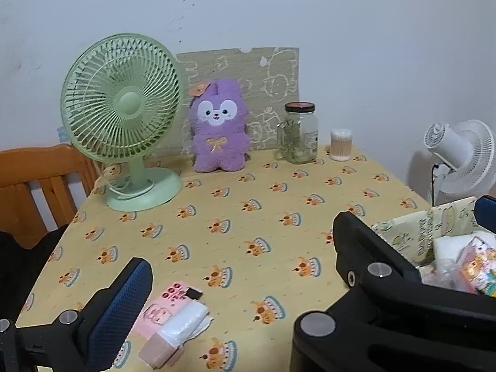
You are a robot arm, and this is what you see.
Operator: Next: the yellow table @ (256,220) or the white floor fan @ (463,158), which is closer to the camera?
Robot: Should be the yellow table.
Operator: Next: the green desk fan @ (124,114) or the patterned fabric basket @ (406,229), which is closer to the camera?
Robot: Should be the patterned fabric basket.
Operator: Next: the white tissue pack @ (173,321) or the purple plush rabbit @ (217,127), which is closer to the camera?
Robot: Should be the white tissue pack.
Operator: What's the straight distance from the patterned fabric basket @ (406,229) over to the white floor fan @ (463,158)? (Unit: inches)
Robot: It comes to 25 in.
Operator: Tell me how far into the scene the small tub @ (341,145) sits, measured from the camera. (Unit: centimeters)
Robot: I'd estimate 65 cm.
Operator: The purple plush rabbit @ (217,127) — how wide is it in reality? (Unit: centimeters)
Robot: Around 12 cm across.
